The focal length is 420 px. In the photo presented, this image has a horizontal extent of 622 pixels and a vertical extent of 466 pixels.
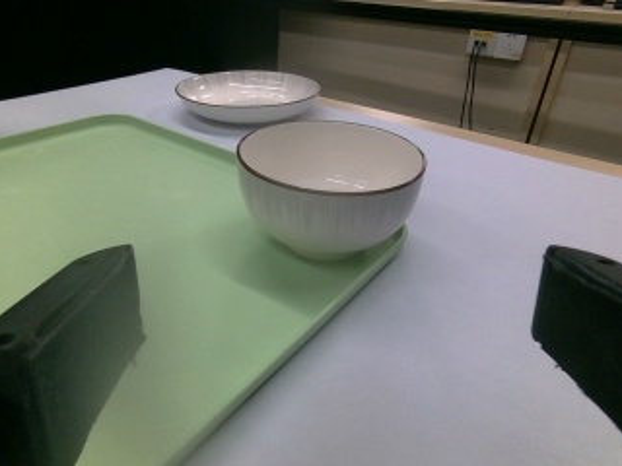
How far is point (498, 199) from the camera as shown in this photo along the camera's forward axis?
35.5cm

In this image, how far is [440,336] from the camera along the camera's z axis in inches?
8.82

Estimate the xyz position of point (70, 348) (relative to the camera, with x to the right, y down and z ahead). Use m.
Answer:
(-0.036, 0.017, 0.062)

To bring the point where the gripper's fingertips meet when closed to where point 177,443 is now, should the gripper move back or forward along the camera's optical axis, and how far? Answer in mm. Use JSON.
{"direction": "forward", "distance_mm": 54}

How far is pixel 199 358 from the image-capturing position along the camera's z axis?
0.659 feet

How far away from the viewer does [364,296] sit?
248mm

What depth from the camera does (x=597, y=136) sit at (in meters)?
1.372

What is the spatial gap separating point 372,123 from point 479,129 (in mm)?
1197

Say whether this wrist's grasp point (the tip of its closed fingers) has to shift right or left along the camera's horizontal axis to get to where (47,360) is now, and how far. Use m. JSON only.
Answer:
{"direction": "left", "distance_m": 0.042}

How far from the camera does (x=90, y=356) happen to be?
0.221 ft

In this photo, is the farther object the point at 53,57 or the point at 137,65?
the point at 137,65

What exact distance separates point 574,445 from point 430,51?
5.169ft

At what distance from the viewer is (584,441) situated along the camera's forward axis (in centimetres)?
17.8

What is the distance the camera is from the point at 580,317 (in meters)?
0.080

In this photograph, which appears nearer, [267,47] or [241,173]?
[241,173]

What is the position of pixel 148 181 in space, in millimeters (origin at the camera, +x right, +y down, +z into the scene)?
(-137, -43, 351)

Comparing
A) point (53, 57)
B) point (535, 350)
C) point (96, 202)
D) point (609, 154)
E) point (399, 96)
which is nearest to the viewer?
point (535, 350)

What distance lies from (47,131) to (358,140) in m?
0.327

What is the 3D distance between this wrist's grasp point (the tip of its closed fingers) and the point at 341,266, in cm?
15.3

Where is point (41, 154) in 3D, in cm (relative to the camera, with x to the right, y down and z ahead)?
(-25.6, -7.5, 39.2)

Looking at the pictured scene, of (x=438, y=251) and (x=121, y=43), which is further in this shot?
(x=121, y=43)

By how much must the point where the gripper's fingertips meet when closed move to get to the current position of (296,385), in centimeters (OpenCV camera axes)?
(-1.2, 6.4, 8.2)

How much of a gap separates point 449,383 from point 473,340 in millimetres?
33

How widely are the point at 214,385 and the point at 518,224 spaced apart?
0.826ft

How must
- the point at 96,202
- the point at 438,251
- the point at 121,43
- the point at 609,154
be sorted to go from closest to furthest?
the point at 438,251
the point at 96,202
the point at 121,43
the point at 609,154

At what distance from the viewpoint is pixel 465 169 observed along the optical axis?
40.3 centimetres

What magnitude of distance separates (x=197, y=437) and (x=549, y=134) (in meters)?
1.595
